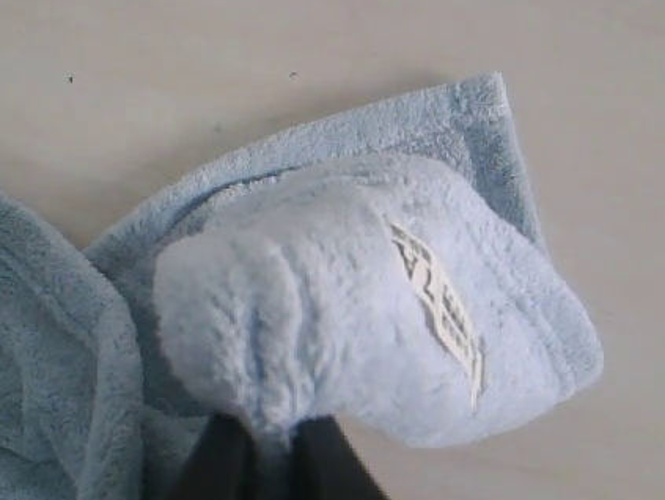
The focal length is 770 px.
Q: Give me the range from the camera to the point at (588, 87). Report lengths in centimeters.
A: 37.0 cm from the camera.
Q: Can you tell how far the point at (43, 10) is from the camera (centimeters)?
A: About 37.6 cm from the camera.
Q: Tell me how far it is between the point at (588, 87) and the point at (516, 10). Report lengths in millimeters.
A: Close to 51 mm.
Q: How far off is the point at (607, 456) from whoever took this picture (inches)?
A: Its depth is about 12.7 in.
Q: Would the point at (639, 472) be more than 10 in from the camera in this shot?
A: Yes
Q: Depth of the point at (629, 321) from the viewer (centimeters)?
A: About 33.9 cm from the camera.
